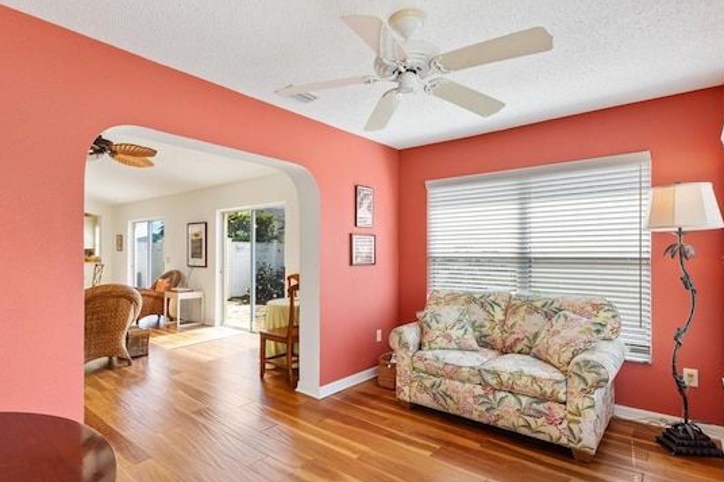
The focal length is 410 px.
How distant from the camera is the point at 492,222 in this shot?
4052 millimetres

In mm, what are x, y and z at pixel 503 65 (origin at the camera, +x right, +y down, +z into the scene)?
(849, -1062, 2624)

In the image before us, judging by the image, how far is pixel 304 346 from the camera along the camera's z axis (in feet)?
12.1

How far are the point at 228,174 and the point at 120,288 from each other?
7.93 feet

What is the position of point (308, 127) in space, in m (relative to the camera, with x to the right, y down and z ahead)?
(-0.46, -0.96, 3.53)

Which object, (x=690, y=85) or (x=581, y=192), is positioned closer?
(x=690, y=85)

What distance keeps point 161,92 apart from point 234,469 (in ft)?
7.54

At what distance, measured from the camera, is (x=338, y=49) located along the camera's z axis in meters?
2.35

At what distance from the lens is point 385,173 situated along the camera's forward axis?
4.47 meters

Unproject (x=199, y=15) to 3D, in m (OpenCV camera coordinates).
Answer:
(-0.80, -1.10, 2.02)

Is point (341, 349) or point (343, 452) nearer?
point (343, 452)

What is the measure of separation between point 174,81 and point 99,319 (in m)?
2.87

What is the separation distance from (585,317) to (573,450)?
37.3 inches

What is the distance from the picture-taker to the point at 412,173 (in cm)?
457

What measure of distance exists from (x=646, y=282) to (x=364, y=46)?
273cm

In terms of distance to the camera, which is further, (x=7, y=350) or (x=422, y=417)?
(x=422, y=417)

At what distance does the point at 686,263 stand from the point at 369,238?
2499 mm

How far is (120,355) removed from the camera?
4347 mm

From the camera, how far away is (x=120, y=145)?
3.36m

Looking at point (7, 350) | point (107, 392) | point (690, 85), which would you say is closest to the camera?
point (7, 350)

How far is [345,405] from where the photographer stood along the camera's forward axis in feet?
11.1

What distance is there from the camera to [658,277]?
3.19m

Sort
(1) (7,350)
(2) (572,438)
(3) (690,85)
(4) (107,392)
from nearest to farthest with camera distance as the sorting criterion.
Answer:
(1) (7,350), (2) (572,438), (3) (690,85), (4) (107,392)
